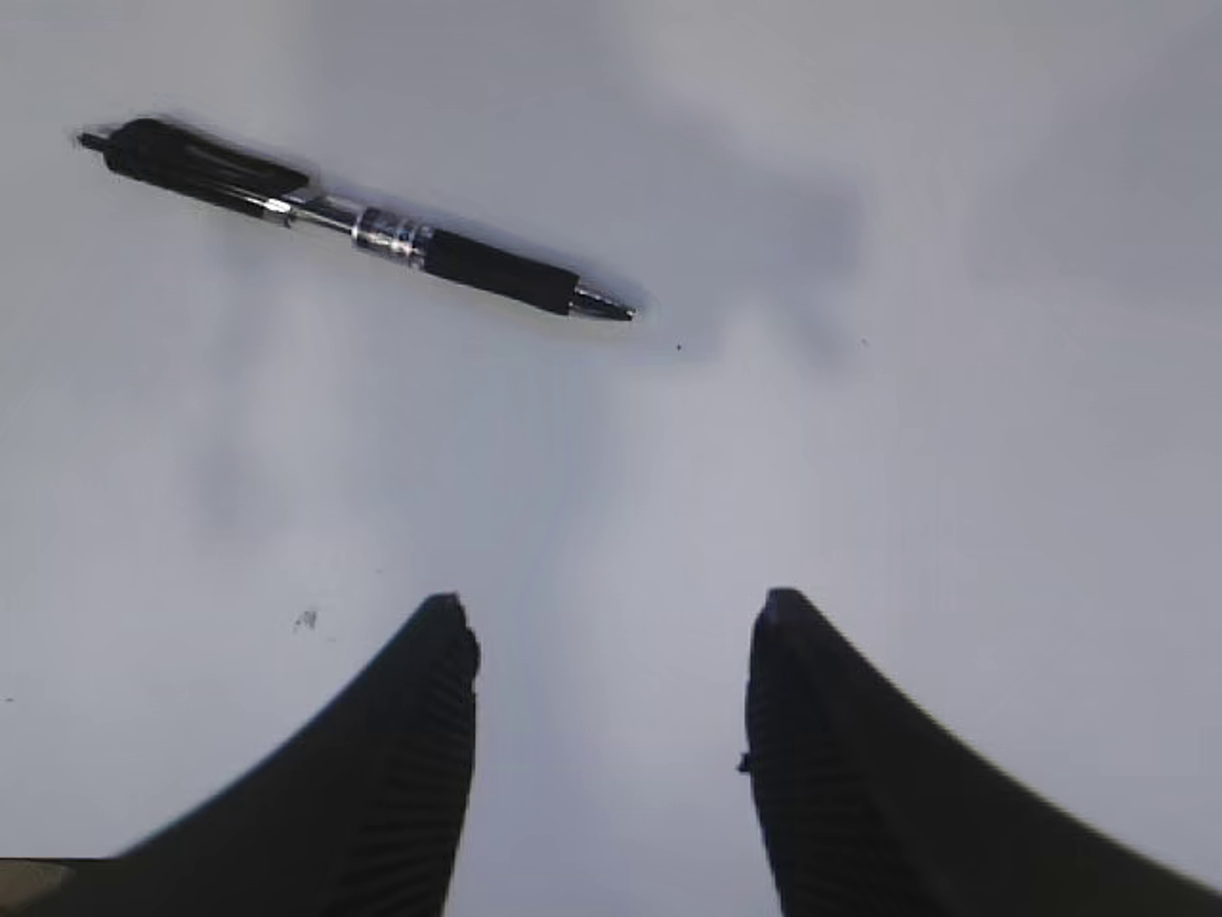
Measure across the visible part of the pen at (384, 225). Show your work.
Physical span ≈ 14.6 cm
Edge pixels: (91, 130), (625, 304)
Span in the image = sqrt((625 - 91)^2 + (304 - 130)^2) = 562 px
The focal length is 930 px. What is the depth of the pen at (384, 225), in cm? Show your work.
Distance = focal length * physical span / span in the image = 930 * 14.6 / 562 = 24.2 cm
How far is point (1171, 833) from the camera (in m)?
0.26
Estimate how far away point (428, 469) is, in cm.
25.5
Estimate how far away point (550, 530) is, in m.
0.26
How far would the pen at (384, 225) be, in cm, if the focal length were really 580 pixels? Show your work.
Distance = focal length * physical span / span in the image = 580 * 14.6 / 562 = 15.1 cm
